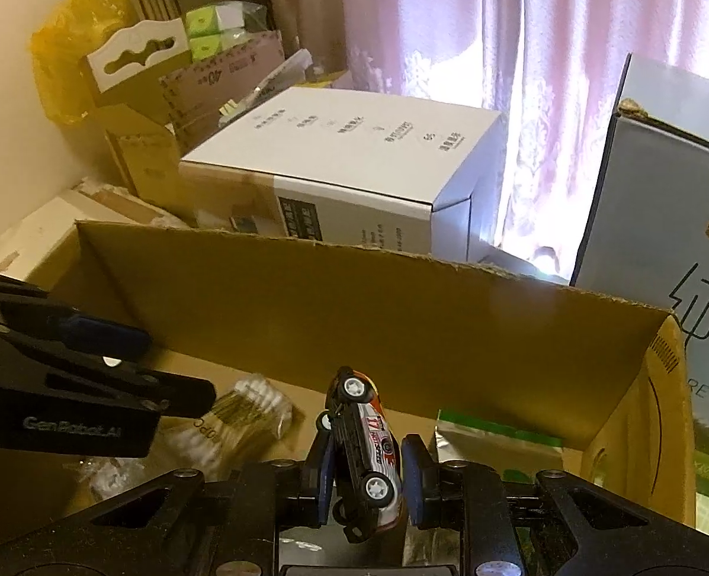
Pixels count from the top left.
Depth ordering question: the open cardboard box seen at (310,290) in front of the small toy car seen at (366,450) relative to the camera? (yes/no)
no
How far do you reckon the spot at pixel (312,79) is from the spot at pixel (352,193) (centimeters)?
approximately 84.3 cm
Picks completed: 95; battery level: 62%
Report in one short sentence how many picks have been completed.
95 picks have been completed.
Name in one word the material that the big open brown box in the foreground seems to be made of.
Cardboard
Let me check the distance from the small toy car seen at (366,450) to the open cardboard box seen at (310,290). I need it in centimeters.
approximately 11.2 cm
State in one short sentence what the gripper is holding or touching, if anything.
The gripper is holding a small toy car.
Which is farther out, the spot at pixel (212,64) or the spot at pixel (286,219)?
the spot at pixel (212,64)
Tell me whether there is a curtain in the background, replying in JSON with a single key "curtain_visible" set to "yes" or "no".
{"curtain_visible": "yes"}
